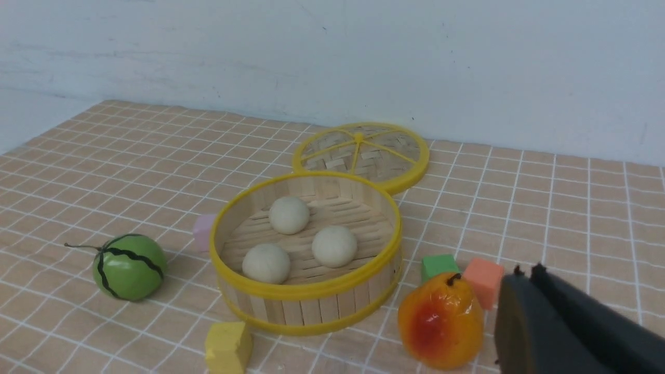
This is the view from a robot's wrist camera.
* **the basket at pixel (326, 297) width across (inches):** 8
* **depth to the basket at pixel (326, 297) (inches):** 18
